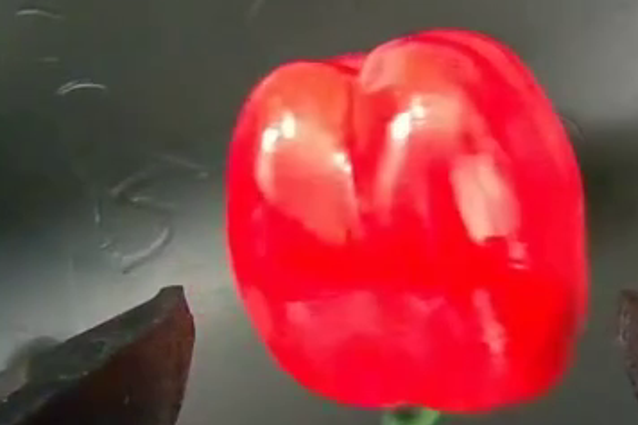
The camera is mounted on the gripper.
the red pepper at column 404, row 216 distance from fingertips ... 0.020 m
